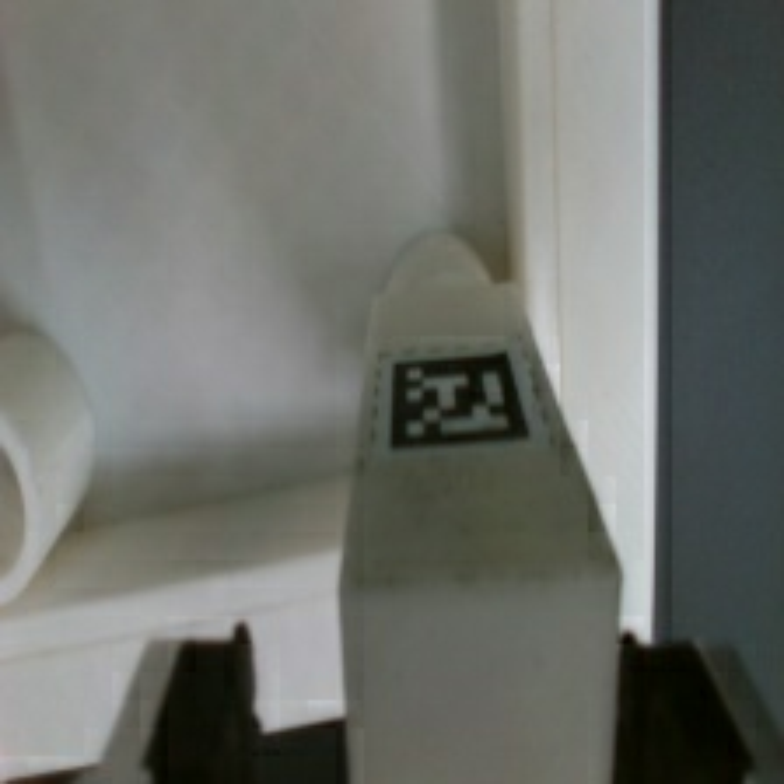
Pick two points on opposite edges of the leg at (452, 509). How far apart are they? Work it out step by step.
True span ≈ 3.1 cm
Edge pixels: (351, 509), (596, 509)
Apparent span = 596 - 351 = 245 px
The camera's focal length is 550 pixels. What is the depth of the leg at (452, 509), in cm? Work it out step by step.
Distance = focal length · true span / apparent span = 550 · 3.1 / 245 = 7.0 cm
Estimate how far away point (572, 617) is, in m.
0.06
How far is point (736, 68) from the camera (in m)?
0.14
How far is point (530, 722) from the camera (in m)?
0.07
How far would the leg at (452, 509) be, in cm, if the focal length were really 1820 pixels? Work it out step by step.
Distance = focal length · true span / apparent span = 1820 · 3.1 / 245 = 23.0 cm
